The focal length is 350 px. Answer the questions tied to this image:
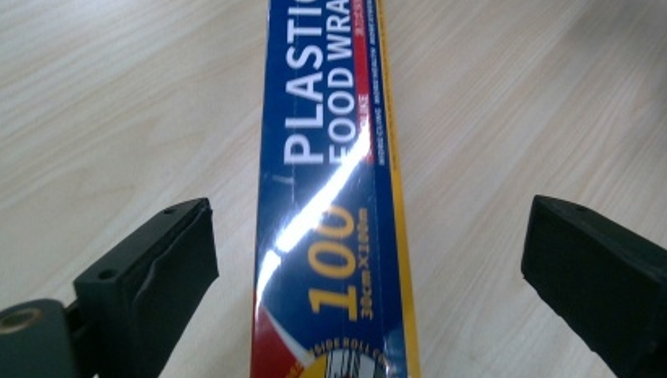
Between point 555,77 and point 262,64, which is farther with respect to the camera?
point 555,77

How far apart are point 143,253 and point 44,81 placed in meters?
0.160

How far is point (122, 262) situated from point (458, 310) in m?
0.149

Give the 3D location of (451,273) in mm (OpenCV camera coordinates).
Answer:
(58, 41, 172)

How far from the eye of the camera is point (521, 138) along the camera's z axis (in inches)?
8.10

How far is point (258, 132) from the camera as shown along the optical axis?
7.02 inches

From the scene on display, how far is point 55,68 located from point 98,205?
0.076 meters

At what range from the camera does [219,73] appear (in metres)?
0.186

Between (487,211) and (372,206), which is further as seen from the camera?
(487,211)

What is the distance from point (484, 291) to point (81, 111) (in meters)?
0.214

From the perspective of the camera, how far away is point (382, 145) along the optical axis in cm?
12.6

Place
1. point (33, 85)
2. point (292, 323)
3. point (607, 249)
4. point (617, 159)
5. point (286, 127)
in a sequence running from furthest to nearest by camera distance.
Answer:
1. point (617, 159)
2. point (33, 85)
3. point (286, 127)
4. point (292, 323)
5. point (607, 249)

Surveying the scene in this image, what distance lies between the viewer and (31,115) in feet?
0.532

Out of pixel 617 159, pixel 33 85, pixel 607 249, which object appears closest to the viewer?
pixel 607 249

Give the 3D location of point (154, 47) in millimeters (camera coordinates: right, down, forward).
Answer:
(-94, -75, 184)

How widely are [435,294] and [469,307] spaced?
0.018 metres

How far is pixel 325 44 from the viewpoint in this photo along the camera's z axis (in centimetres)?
13.6

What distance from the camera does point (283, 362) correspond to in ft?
0.324

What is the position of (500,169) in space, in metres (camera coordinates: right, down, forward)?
(0.094, -0.011, 0.196)

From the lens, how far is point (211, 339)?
5.68 inches

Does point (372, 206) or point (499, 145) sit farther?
point (499, 145)

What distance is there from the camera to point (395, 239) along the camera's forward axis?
11.5cm

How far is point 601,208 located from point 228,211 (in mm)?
205
